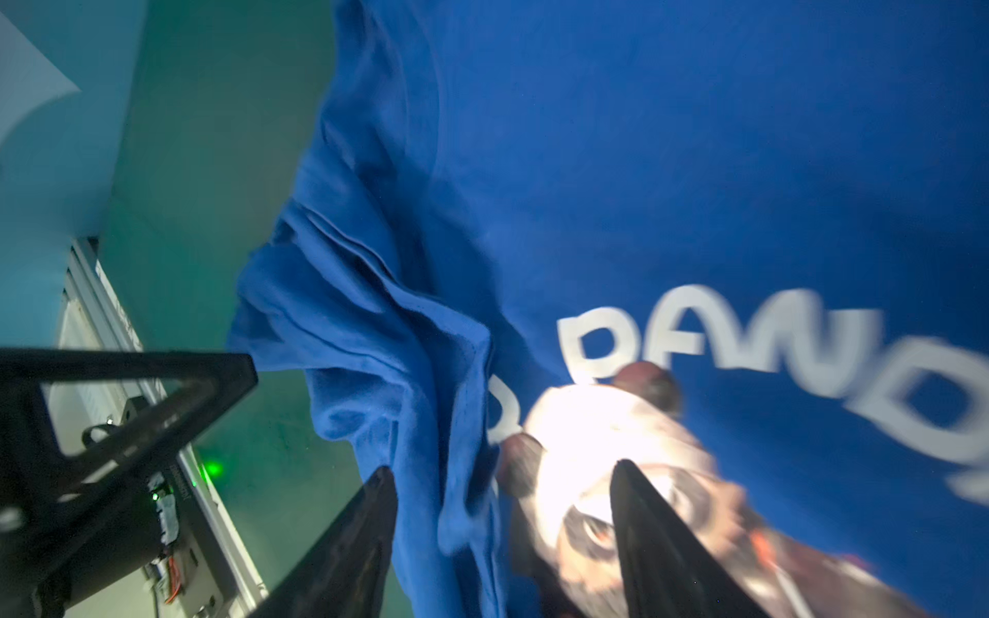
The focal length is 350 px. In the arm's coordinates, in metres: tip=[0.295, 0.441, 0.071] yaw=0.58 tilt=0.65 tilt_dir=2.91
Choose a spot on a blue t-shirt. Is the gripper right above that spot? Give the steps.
Blue t-shirt: pixel (592, 185)
Going straight down, the gripper lands at: (552, 421)
Error right in the picture ≈ 0.016 m
Error up in the picture ≈ 0.087 m
Picture right, in the arm's axes = (cos(yaw), sin(yaw)) = (cos(0.58), sin(0.58)) = (0.836, 0.548)
Picture up, in the arm's axes = (-sin(yaw), cos(yaw)) = (-0.548, 0.836)
Move = error right · picture right + error up · picture up = 0.016 · (0.836, 0.548) + 0.087 · (-0.548, 0.836) = (-0.034, 0.081) m
Target = tip + move = (0.295, 0.441) + (-0.034, 0.081) = (0.261, 0.522) m
Length of the move = √((-0.034)² + 0.081²) = 0.088 m
Lined up (within 0.02 m)? 0.088 ≥ 0.02, so no
